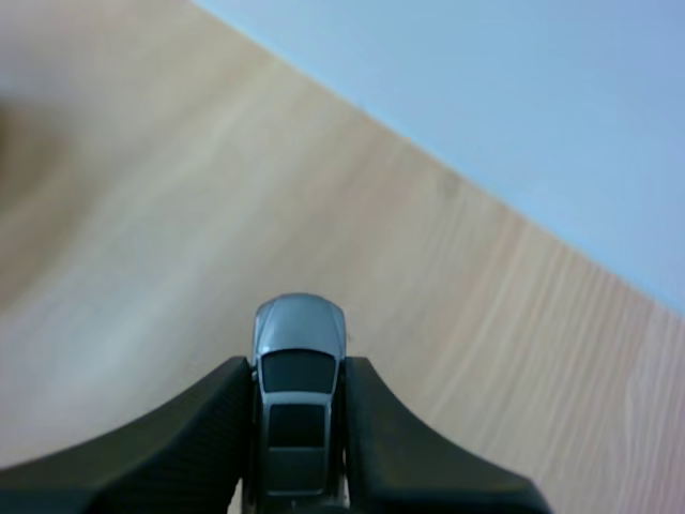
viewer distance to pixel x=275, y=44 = 251 millimeters
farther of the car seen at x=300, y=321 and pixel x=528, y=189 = pixel x=528, y=189
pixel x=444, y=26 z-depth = 188 millimeters
